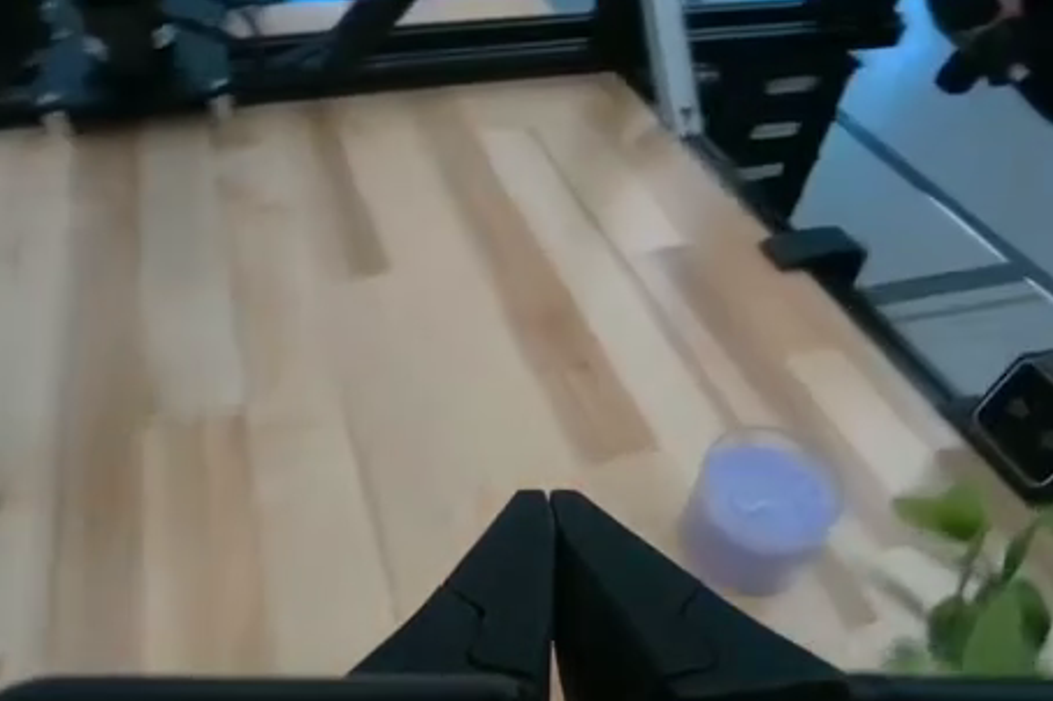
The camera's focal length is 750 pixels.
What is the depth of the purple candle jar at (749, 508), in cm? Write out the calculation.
Physical size ≈ 5.0 cm
Edge pixels: (693, 488), (826, 537)
Apparent size = √((826 − 693)² + (537 − 488)²) = 142 px
Depth = focal length × physical size / apparent size = 750 × 5.0 / 142 = 26.4 cm
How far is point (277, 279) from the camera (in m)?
0.411
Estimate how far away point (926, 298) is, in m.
1.811
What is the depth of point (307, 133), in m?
0.523
